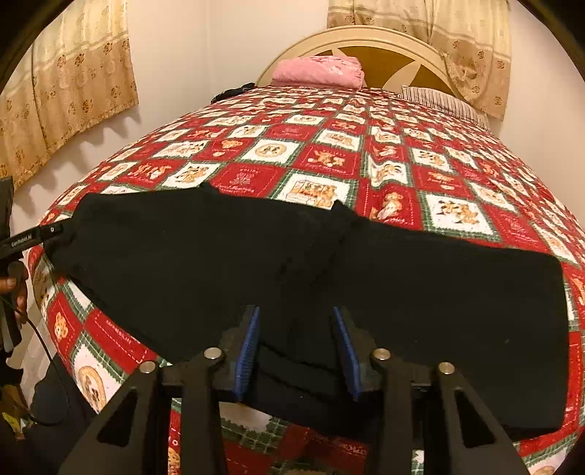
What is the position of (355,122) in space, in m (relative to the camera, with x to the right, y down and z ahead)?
(0.145, -0.309, 0.463)

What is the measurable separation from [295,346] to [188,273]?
9.5 cm

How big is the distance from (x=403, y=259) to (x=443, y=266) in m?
0.032

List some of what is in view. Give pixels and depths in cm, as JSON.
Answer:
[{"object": "black pants", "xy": [329, 263], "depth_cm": 15.2}]

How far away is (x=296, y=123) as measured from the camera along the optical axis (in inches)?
16.96

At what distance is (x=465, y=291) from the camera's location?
0.119 m

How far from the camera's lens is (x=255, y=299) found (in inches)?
5.56

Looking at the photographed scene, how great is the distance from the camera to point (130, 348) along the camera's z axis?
4.75 inches

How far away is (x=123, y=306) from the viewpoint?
0.134 meters

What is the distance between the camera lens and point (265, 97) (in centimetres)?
82.0

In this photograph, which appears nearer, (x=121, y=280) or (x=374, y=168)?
(x=121, y=280)

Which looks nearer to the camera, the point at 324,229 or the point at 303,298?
the point at 303,298

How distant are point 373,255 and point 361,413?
103mm

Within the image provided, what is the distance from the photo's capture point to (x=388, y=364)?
67 mm

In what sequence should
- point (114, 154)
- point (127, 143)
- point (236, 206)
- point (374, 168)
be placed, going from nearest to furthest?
point (236, 206) → point (374, 168) → point (114, 154) → point (127, 143)

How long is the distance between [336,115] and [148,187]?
0.473 metres

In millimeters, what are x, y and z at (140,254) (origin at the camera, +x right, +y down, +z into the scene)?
(-139, 4, 167)

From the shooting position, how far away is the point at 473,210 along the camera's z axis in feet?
0.658
